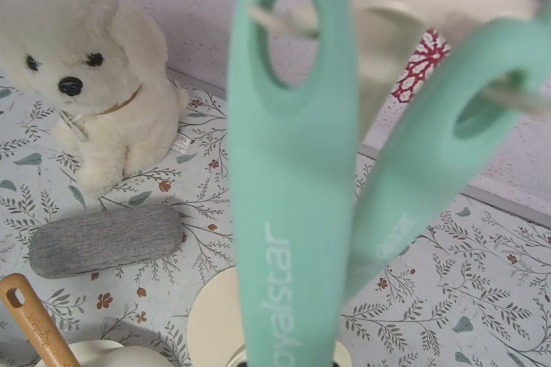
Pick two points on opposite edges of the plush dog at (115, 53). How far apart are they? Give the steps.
Real span ~ 12.5 cm
Opposite edges: (47, 100), (157, 26)
Apparent span = sqrt((157 - 47)**2 + (100 - 26)**2) = 133 px
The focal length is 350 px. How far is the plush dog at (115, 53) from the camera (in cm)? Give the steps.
Depth = focal length * real span / apparent span = 350 * 12.5 / 133 = 32.9 cm
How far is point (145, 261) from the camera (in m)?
0.413
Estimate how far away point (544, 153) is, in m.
0.528
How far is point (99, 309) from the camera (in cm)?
39.2
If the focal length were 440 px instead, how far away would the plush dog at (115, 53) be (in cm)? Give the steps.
Depth = focal length * real span / apparent span = 440 * 12.5 / 133 = 41.4 cm
